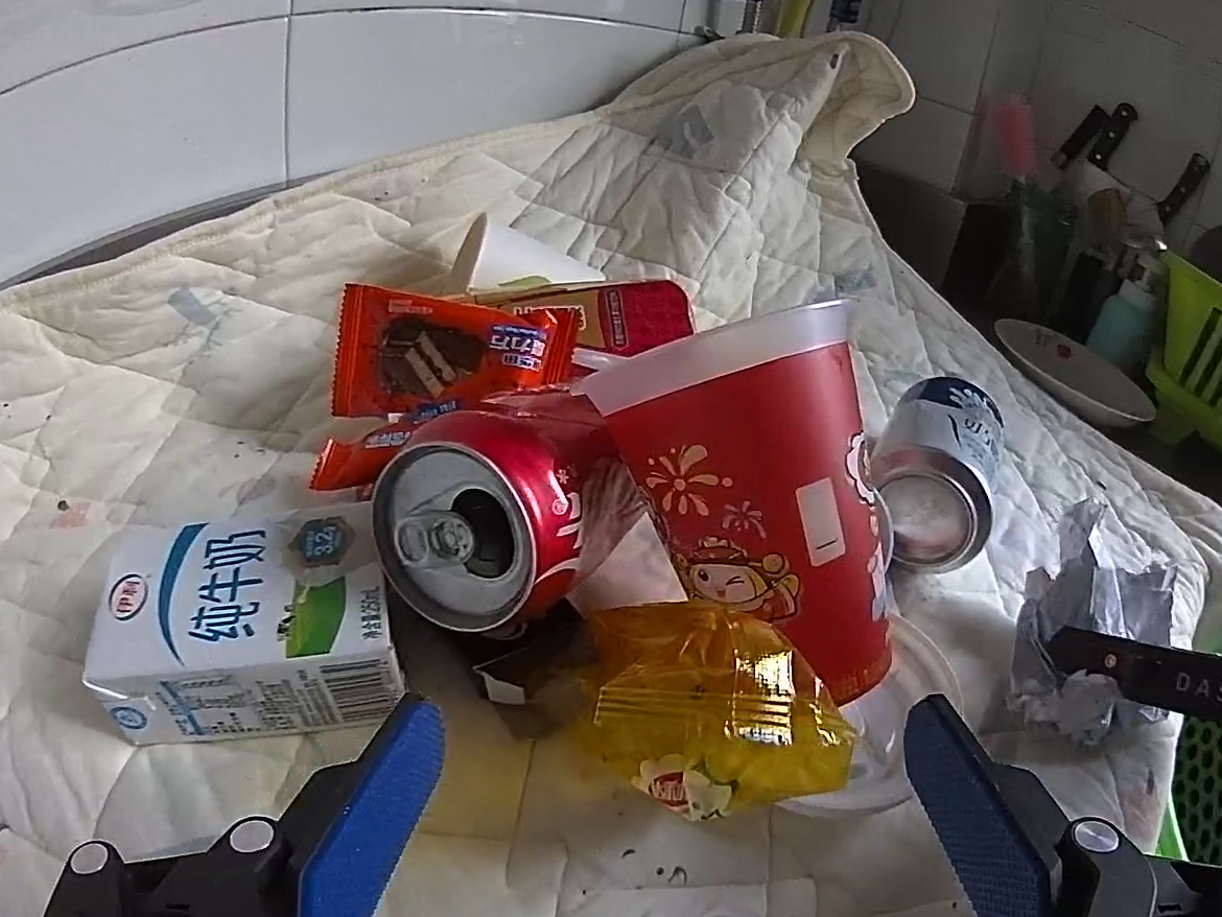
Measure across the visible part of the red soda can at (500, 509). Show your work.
Physical size ≈ 6.0 cm
Edge pixels: (452, 412), (549, 606)
Apparent size = sqrt((549 - 452)^2 + (606 - 412)^2) = 217 px
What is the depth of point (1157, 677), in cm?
16.8
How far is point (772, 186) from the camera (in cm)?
42.8
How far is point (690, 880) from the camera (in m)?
0.17
